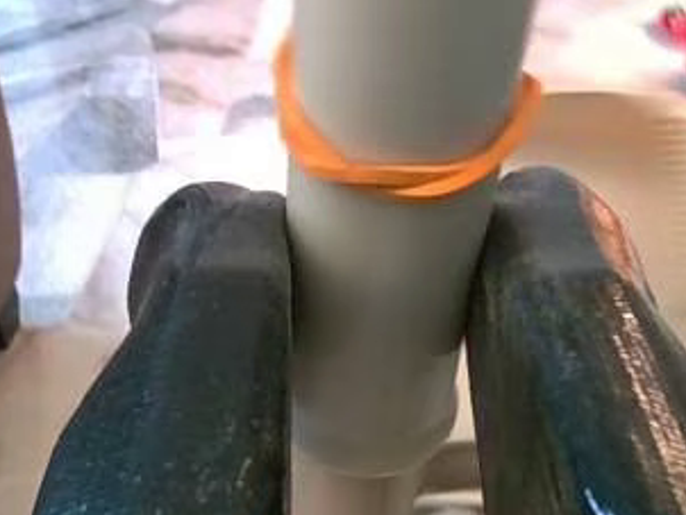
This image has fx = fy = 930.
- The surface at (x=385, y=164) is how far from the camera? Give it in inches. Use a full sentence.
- Looking through the camera, the surface at (x=385, y=164) is about 3.0 in away.
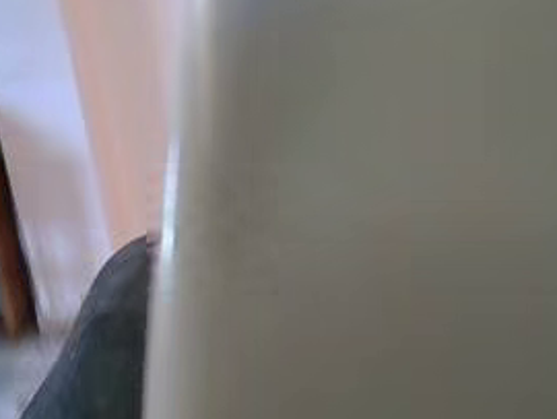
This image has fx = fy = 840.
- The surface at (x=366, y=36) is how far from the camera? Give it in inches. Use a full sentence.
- Looking through the camera, the surface at (x=366, y=36) is about 2.7 in away.
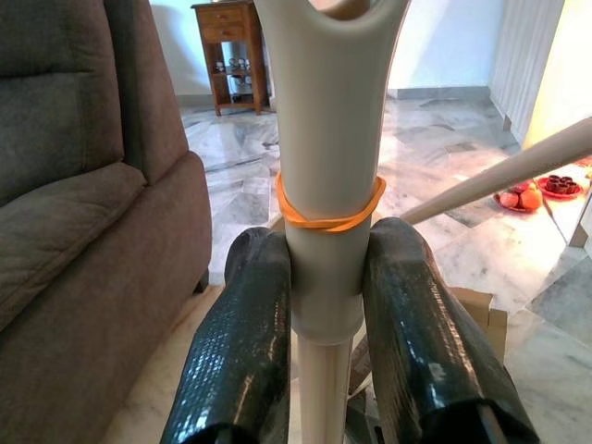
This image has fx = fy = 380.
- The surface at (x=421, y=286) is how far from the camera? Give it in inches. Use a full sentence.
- Looking through the camera, the surface at (x=421, y=286) is about 2.6 in away.
